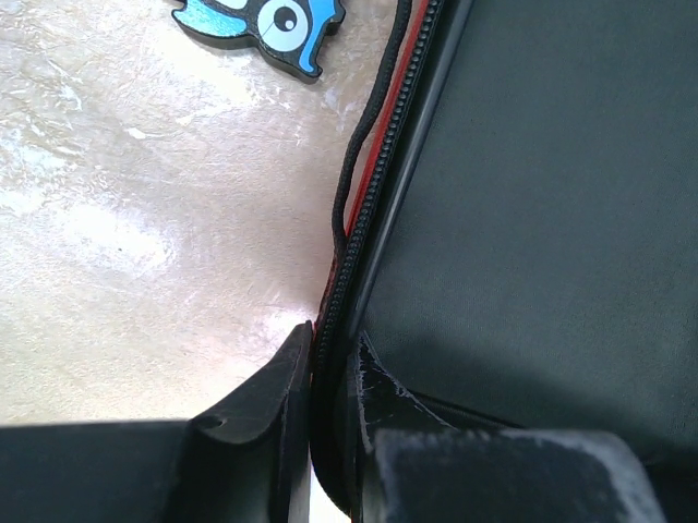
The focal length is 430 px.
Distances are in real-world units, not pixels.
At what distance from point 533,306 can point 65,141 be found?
0.689 feet

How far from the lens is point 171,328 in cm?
18.7

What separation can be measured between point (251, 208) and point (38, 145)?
0.082 metres

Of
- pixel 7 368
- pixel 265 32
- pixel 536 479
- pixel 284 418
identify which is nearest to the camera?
pixel 536 479

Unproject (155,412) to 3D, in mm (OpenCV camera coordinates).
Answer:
(-93, 68, 195)

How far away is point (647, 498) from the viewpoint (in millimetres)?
30

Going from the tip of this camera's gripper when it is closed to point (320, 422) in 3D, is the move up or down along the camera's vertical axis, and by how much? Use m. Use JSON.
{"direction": "down", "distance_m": 0.021}

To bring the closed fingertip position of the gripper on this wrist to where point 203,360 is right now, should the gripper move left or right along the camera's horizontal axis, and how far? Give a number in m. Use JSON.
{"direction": "left", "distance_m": 0.061}

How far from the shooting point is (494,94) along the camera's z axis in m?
0.179

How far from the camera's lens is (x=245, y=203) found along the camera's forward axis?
17.9cm

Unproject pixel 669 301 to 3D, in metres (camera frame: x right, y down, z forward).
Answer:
(0.158, 0.018, 0.212)

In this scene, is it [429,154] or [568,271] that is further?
[568,271]

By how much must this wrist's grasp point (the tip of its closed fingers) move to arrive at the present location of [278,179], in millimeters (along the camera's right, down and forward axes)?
(-24, -61, 31)

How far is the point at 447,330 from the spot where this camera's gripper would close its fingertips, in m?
0.066

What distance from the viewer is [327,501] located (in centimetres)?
21.2

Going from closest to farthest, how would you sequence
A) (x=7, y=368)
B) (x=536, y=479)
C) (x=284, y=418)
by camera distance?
(x=536, y=479) < (x=284, y=418) < (x=7, y=368)

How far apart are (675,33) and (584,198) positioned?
7.7 centimetres

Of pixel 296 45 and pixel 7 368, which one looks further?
pixel 7 368

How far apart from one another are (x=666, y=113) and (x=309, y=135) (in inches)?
6.42

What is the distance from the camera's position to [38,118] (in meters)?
0.158

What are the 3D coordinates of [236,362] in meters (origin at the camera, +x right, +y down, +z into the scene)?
(-0.055, 0.045, 0.196)

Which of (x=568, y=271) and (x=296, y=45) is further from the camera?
(x=568, y=271)

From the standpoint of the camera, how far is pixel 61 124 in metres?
0.160

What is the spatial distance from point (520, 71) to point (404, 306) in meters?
0.112

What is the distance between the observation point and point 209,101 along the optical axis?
167mm

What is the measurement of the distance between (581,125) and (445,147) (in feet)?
0.209

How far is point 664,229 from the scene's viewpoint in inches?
8.03
